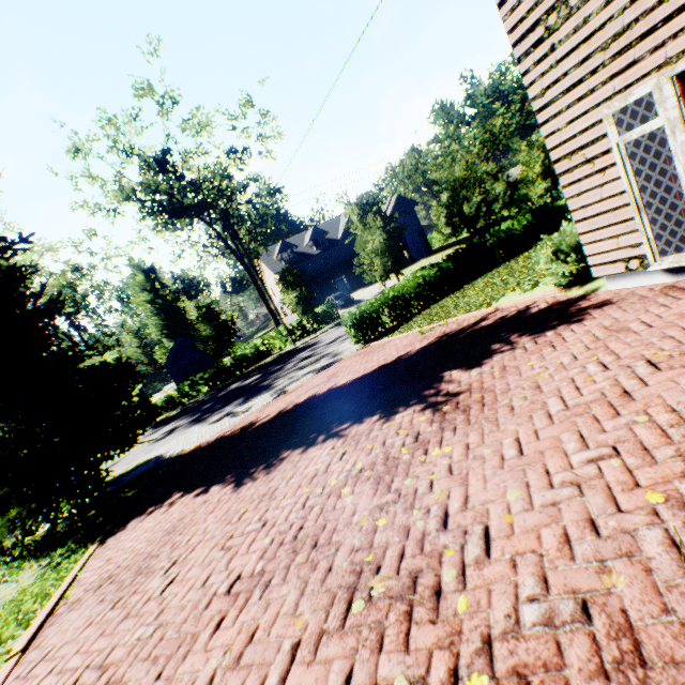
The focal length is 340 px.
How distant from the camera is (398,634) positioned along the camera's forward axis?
2119mm

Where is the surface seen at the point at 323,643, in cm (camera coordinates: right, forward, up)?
(-13, 231, -203)

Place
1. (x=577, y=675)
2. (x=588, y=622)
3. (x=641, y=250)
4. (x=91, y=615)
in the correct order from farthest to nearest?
(x=641, y=250), (x=91, y=615), (x=588, y=622), (x=577, y=675)

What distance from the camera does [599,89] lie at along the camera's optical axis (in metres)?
4.43

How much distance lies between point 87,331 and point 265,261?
24650 mm

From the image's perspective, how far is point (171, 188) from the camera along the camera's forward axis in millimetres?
26922

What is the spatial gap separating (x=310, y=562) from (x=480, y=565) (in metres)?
1.55

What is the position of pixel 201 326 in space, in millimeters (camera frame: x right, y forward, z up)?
(-10485, 25516, 1156)

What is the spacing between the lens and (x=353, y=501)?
3.68 meters

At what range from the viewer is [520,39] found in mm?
4891

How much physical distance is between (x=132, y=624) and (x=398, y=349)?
818 cm

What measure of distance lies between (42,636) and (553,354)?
754 centimetres

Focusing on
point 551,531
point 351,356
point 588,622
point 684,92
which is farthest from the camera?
point 351,356

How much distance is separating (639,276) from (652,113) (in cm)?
215

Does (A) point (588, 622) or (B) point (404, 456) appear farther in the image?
(B) point (404, 456)

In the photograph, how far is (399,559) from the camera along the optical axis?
2654 mm

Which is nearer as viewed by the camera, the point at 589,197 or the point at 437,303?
the point at 589,197

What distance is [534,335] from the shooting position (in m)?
5.49

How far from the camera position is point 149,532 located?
19.8 feet

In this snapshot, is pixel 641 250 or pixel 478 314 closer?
pixel 641 250

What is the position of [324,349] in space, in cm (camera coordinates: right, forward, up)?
(-107, 2084, -42)

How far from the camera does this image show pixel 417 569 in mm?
2482

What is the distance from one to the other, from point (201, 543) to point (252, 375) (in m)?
21.7
